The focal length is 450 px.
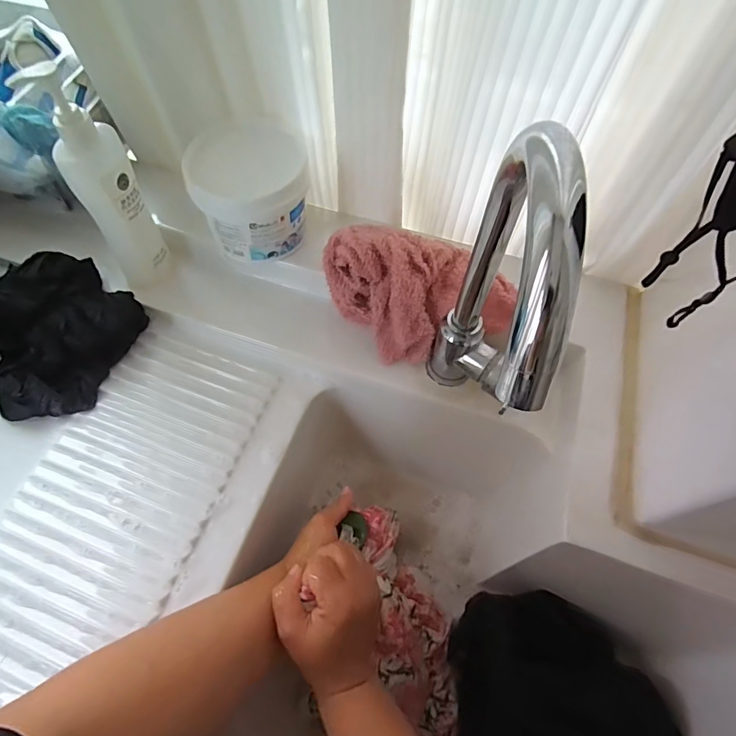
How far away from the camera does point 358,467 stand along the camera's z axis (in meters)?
0.621

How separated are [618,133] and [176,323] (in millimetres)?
504

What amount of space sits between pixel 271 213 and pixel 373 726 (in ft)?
1.434

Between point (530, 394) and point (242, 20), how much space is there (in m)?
0.409

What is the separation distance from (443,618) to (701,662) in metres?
0.247

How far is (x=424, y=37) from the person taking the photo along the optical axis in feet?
1.343

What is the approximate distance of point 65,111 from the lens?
36.9 cm

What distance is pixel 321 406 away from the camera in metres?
0.526

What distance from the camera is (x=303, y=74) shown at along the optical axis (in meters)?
0.408

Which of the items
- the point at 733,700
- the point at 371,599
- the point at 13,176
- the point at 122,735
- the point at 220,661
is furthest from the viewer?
the point at 13,176

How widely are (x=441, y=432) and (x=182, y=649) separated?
1.071ft

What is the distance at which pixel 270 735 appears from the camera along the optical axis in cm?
46.4

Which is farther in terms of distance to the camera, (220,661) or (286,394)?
(286,394)

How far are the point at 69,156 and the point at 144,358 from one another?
0.711 ft

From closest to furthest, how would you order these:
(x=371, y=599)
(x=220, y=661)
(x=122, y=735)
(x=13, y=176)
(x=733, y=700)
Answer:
(x=122, y=735) → (x=220, y=661) → (x=371, y=599) → (x=733, y=700) → (x=13, y=176)

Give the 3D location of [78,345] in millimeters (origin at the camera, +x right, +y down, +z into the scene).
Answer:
(-310, -24, 472)

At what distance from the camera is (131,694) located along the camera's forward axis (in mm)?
291

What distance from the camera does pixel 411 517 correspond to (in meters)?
0.593

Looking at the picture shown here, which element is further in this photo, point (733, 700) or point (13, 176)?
point (13, 176)

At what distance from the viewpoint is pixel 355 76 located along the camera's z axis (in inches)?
15.11

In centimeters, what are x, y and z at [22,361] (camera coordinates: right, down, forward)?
(-36.9, -0.7, 46.8)

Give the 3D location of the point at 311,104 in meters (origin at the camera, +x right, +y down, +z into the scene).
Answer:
(-0.055, -0.257, 0.435)
